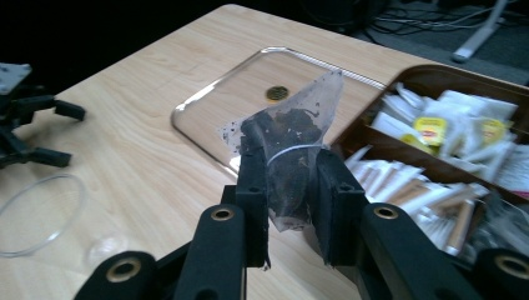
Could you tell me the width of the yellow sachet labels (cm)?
About 3.2 centimeters

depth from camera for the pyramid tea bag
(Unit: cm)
About 10.1 centimeters

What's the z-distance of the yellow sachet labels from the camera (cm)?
About 27.8 centimeters

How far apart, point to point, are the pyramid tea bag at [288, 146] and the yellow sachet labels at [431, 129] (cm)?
About 24.2 centimeters

